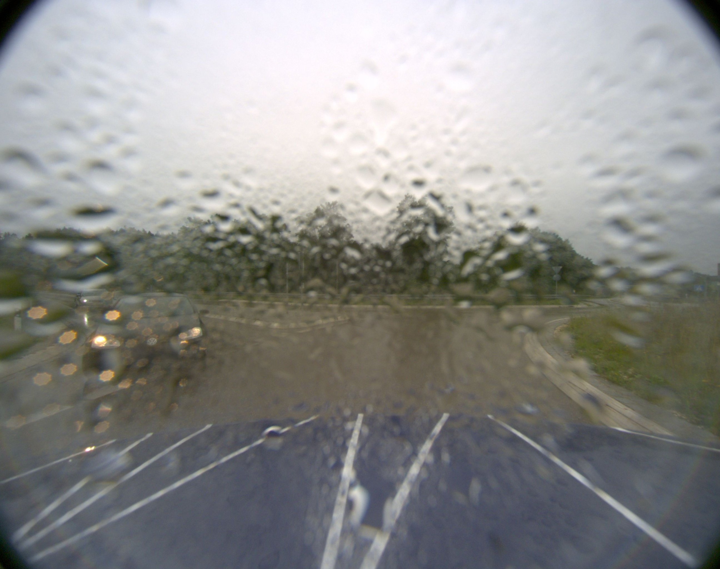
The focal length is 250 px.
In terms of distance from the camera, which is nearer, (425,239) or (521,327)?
(521,327)

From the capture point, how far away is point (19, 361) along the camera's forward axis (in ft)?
18.4

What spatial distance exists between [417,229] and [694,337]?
27.7 m

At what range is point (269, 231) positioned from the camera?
35975 millimetres

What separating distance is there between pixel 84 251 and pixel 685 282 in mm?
121190

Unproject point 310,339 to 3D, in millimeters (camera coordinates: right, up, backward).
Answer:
(-1614, -1653, -8030)

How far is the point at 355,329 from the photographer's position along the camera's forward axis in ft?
31.8

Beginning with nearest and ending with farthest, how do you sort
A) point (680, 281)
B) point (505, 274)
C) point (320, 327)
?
point (320, 327), point (505, 274), point (680, 281)

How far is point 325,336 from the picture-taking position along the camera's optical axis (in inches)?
335

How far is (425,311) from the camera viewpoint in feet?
54.1

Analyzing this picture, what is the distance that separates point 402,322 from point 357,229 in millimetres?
25321

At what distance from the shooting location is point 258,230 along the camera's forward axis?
114ft

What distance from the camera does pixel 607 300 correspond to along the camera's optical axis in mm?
11184

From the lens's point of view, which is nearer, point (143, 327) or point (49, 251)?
point (143, 327)

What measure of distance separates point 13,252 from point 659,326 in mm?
133840

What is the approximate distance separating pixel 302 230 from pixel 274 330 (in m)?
23.0

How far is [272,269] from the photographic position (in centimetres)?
4038

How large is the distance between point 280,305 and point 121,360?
1790 centimetres

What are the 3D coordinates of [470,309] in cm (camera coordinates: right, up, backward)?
(794, -161, -1840)

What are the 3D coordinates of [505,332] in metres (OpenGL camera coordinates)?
(5.18, -1.63, -9.11)

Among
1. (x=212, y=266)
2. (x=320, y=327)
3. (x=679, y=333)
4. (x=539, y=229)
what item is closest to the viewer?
(x=679, y=333)

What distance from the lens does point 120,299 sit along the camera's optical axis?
15308 mm

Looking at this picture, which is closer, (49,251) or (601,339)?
(601,339)
